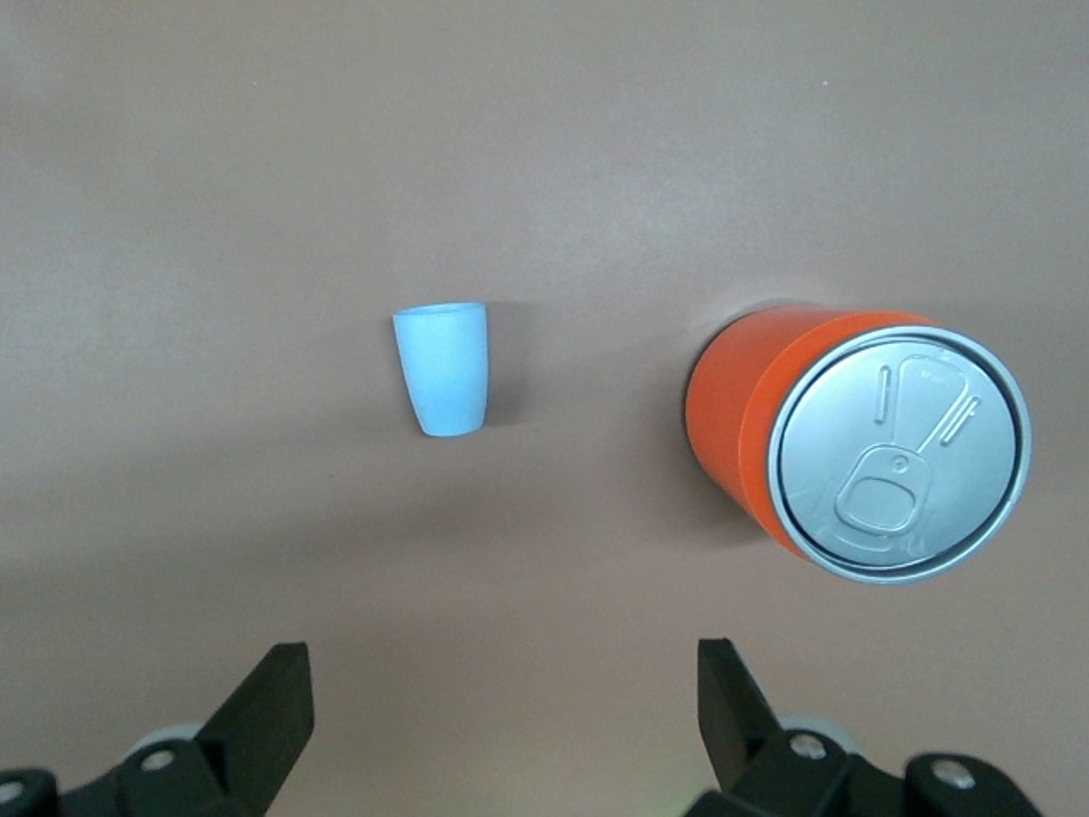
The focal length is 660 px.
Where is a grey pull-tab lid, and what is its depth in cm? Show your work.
Location: (897, 458)
Edges: (791, 534), (1008, 372)
Size in the image = sqrt((1008 - 791)**2 + (534 - 372)**2) = 271 px
Physical size ~ 16.6 cm
Depth = focal length * physical size / size in the image = 660 * 16.6 / 271 = 40.4 cm
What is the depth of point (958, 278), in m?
0.564
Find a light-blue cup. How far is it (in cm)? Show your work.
Location: (439, 336)
Edges: (439, 303), (446, 436)
Size in the image = sqrt((446 - 439)**2 + (436 - 303)**2) = 133 px
Physical size ~ 11.0 cm
Depth = focal length * physical size / size in the image = 660 * 11.0 / 133 = 54.6 cm
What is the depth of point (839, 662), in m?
0.628
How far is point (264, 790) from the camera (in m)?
0.127
